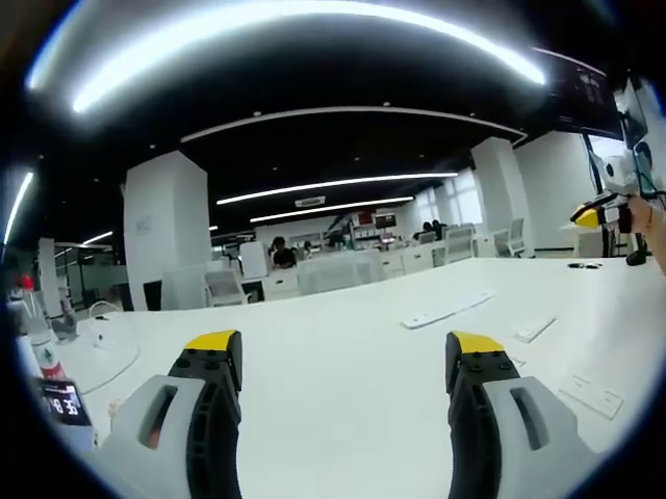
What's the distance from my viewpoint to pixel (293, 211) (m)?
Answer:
about 5.68 meters
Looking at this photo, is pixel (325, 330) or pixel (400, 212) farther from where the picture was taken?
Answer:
pixel (400, 212)
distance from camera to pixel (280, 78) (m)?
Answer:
about 2.07 meters
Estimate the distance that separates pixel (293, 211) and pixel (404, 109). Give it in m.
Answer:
about 3.78 meters
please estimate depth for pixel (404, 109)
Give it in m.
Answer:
about 2.94 meters
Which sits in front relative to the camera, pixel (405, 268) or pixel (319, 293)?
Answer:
pixel (319, 293)
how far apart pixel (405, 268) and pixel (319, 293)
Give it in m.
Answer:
about 1.92 meters
